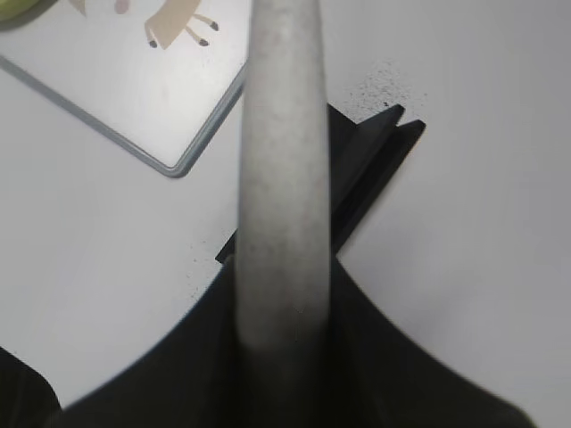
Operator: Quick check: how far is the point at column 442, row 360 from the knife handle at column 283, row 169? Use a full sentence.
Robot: Going straight from the point at column 442, row 360 to the knife handle at column 283, row 169 covers 350 millimeters.
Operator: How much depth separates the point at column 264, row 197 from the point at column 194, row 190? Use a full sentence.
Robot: The point at column 194, row 190 sits deeper in the scene than the point at column 264, row 197, by 276 millimeters.
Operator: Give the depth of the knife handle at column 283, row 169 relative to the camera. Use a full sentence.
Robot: The camera depth at the knife handle at column 283, row 169 is 82 millimeters.
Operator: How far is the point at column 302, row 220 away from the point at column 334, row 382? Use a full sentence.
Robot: distance from the point at column 302, row 220 to the point at column 334, row 382 is roughly 33 millimeters
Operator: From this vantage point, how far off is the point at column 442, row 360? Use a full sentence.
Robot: Relative to the camera, the point at column 442, row 360 sits at a depth of 373 millimeters.
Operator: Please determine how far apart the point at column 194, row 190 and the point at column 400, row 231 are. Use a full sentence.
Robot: A string stretched from the point at column 194, row 190 to the point at column 400, row 231 would measure 174 millimeters.
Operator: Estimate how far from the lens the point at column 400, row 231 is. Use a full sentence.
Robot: The point at column 400, row 231 has a depth from the camera of 365 millimeters.
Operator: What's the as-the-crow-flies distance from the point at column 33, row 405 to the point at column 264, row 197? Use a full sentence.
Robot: The segment joining the point at column 33, row 405 and the point at column 264, row 197 has a length of 381 millimeters.
